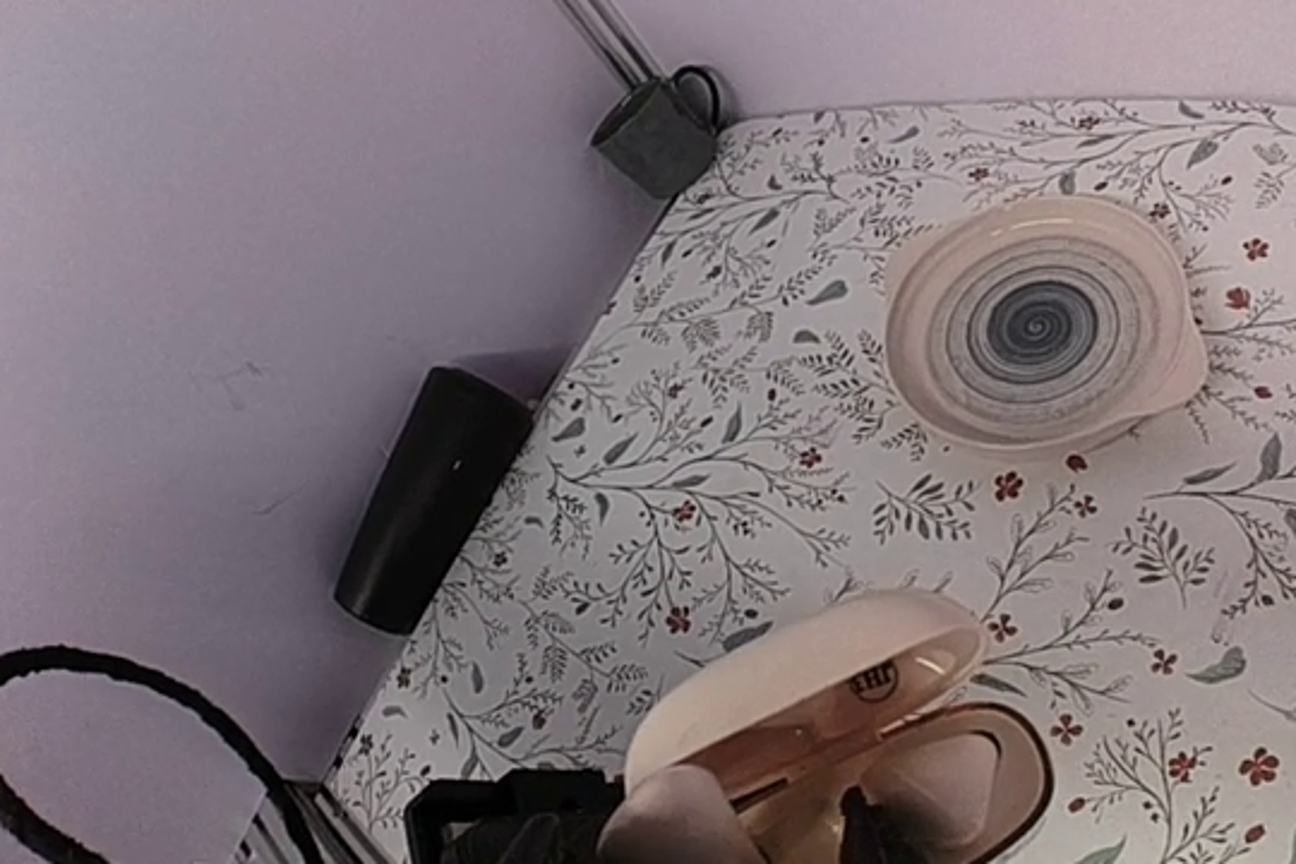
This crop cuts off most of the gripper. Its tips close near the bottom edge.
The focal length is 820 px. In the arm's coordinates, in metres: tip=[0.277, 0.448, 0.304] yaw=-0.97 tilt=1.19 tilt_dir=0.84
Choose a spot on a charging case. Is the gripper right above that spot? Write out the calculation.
Charging case: at (798, 718)
Going straight down, the gripper lands at: (706, 846)
Gap right in the image ~ 0.013 m
Gap up in the image ~ 0.015 m
Image right, in the arm's axes = (cos(yaw), sin(yaw)) = (cos(-0.97), sin(-0.97)) = (0.565, -0.825)
Image up, in the arm's axes = (-sin(yaw), cos(yaw)) = (0.825, 0.565)
Move = gap right * image right + gap up * image up = 0.013 * (0.565, -0.825) + 0.015 * (0.825, 0.565) = (0.020, -0.002) m
New position = tip + move = (0.277, 0.448) + (0.020, -0.002) = (0.297, 0.446) m
Distance to move = sqrt(0.020**2 + (-0.002)**2) = 0.02010 m
Lined up (within 0.02 m)? 0.02010 >= 0.02, so no
